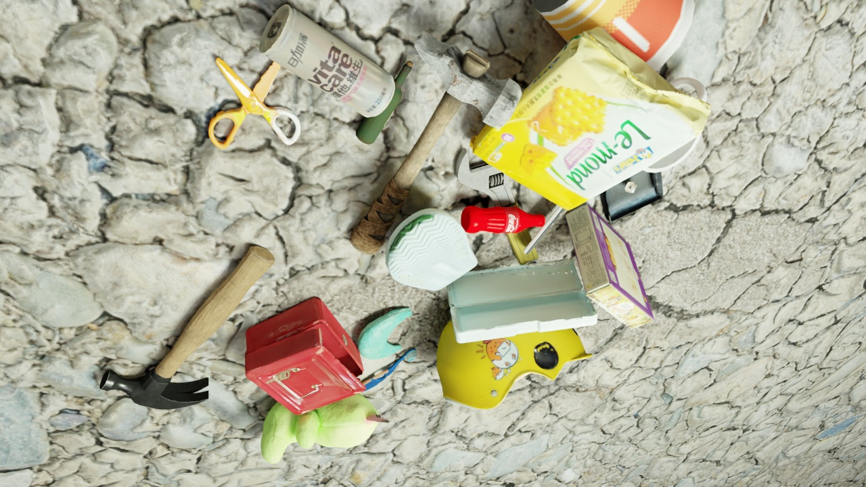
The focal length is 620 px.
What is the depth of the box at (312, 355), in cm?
90.5
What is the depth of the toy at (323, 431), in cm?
99.3
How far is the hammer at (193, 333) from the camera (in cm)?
83.7
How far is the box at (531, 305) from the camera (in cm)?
88.8
